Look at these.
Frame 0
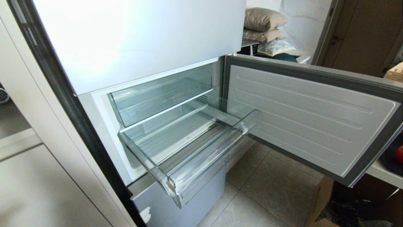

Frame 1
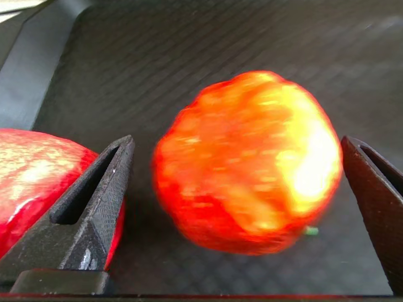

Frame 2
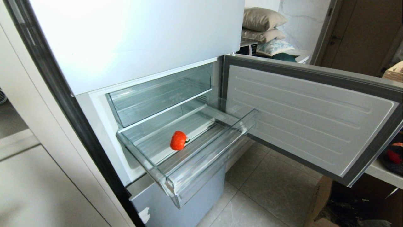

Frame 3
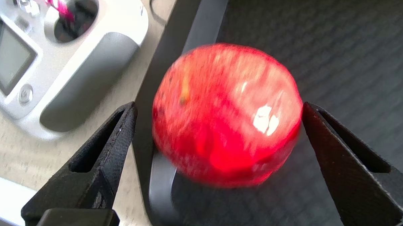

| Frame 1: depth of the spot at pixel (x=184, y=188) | 10.1 centimetres |
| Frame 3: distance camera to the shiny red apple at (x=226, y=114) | 9.6 centimetres |
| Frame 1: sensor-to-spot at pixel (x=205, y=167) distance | 10.0 centimetres |
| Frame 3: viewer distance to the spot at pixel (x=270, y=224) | 13.7 centimetres |
